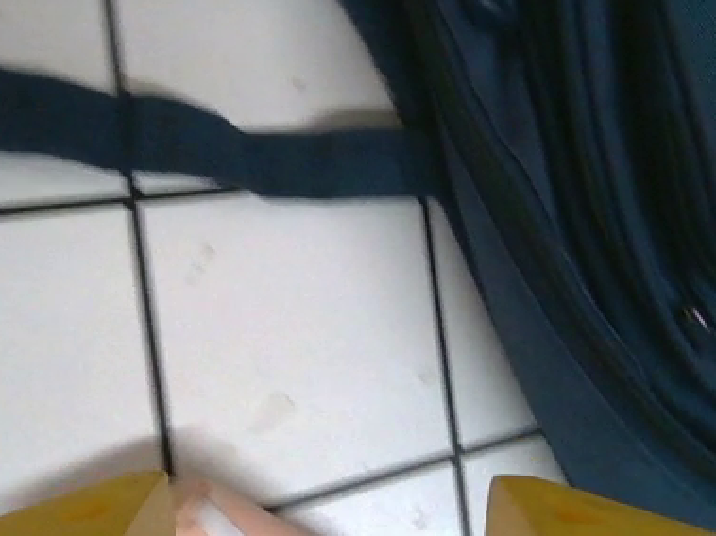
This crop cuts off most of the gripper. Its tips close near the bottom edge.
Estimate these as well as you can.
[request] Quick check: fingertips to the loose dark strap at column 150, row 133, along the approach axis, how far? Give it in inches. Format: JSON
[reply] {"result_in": 5.5}
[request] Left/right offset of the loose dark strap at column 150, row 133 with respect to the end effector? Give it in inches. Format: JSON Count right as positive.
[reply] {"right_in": -2.0}
